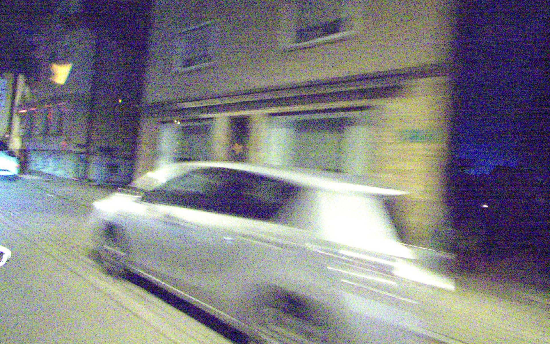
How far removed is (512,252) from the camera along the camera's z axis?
10012 mm

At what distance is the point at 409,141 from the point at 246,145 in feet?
15.8

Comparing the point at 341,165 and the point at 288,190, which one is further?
the point at 341,165

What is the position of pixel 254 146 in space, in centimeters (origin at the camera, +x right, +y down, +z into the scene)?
(-56, -84, 739)

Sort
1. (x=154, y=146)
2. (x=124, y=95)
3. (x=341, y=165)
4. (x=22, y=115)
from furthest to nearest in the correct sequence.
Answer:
(x=22, y=115) → (x=124, y=95) → (x=154, y=146) → (x=341, y=165)

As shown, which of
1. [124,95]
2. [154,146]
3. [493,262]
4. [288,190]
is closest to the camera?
[288,190]

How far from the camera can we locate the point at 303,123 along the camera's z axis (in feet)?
24.0

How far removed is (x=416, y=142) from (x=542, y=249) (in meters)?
11.4

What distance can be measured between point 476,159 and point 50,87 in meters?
20.8

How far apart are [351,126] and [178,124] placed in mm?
5981

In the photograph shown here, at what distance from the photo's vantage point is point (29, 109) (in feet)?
56.3

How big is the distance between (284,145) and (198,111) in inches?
123

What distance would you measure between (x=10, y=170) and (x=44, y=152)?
232 inches

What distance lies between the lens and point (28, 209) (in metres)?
6.88

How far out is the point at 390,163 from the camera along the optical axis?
217 inches

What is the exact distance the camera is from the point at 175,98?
9.37 metres

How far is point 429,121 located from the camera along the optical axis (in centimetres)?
519

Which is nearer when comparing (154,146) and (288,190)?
(288,190)

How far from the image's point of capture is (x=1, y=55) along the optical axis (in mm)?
12691

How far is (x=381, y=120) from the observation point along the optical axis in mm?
5646

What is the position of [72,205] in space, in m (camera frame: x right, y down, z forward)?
(-5.67, 0.70, 7.87)

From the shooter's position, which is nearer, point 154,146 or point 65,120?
point 154,146

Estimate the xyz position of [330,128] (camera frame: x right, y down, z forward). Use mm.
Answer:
(1313, -1188, 6805)
